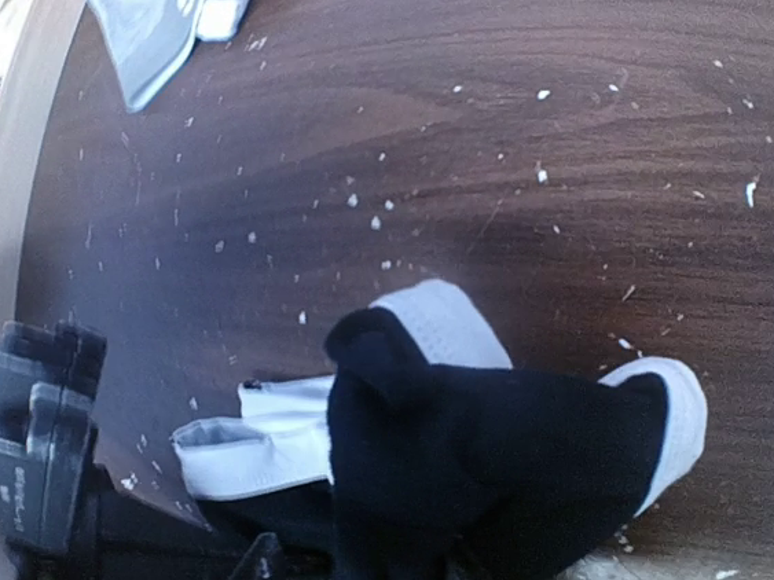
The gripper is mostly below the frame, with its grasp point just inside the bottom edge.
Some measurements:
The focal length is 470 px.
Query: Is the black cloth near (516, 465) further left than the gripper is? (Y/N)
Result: N
